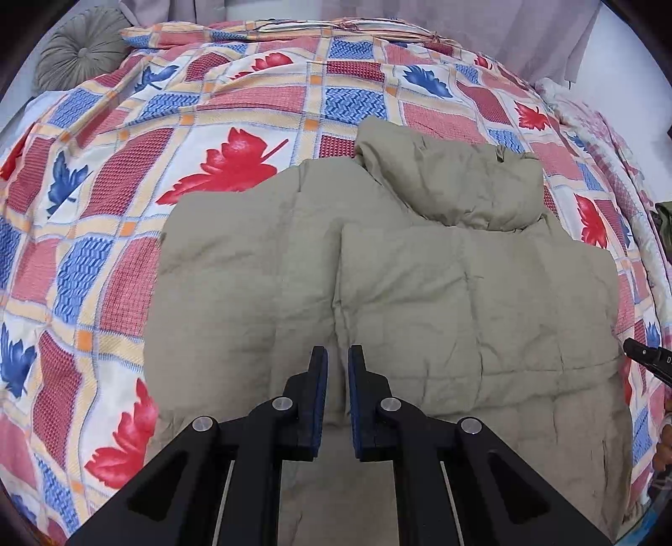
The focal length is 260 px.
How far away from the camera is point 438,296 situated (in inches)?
6.81

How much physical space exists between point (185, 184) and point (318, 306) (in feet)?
0.698

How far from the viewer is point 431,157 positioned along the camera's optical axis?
0.212m

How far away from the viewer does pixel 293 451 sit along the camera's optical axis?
0.206 feet

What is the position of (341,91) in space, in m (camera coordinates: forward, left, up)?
(0.312, -0.005, 0.298)

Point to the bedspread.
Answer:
(105, 235)

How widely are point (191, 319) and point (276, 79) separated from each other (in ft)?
1.211

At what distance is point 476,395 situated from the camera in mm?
151

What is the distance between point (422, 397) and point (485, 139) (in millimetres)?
412

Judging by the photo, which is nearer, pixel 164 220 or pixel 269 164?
pixel 164 220

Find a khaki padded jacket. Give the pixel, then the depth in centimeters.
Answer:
[378,268], 17.9 centimeters

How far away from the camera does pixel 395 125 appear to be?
238mm

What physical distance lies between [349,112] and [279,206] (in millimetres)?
230

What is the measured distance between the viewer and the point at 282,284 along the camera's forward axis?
0.537ft

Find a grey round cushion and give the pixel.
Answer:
(82, 54)

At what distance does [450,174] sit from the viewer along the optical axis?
0.216 m

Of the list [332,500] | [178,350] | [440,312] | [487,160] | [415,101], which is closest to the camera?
[332,500]

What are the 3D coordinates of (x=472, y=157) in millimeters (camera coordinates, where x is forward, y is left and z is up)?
(230, -146, 142)

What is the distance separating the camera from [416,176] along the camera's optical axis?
21.3 centimetres

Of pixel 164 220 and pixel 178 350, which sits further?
pixel 164 220
